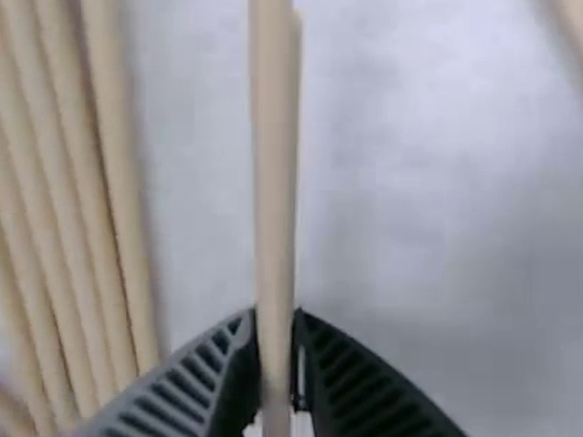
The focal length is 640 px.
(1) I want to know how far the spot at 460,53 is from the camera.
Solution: 123 millimeters
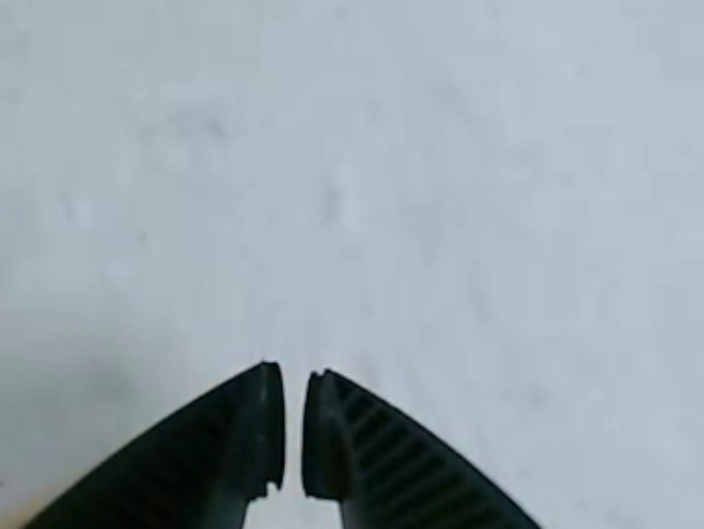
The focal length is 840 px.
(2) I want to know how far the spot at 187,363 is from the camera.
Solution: 199 millimeters
